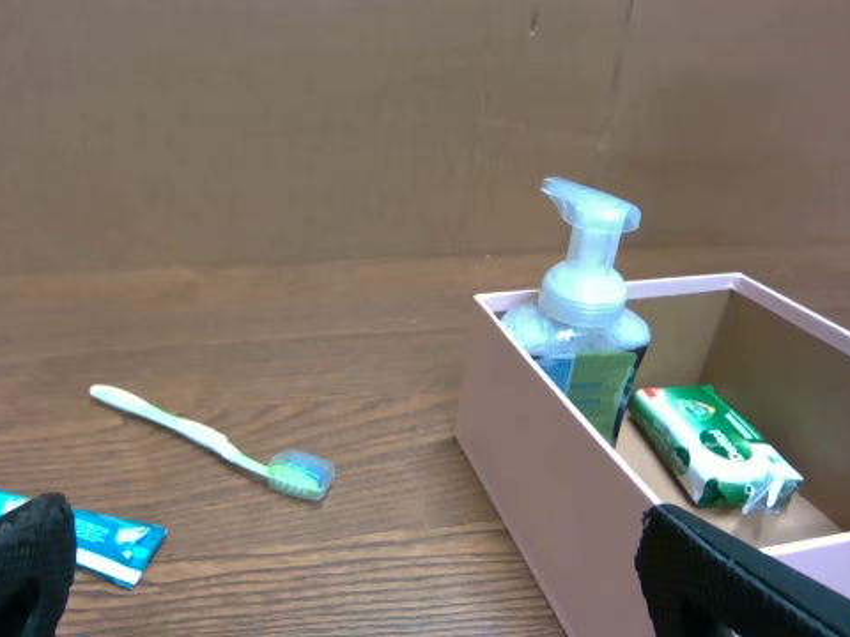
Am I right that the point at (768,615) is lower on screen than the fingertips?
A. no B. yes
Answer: B. yes
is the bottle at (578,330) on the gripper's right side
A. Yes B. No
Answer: A. Yes
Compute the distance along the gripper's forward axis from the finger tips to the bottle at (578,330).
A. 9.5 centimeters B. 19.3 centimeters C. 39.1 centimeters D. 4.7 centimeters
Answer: B. 19.3 centimeters
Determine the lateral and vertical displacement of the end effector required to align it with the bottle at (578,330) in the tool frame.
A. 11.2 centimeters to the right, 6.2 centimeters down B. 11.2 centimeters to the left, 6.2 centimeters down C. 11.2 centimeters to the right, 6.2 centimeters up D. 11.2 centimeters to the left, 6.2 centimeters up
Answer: A. 11.2 centimeters to the right, 6.2 centimeters down
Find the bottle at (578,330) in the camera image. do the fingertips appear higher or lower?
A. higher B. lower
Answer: B. lower
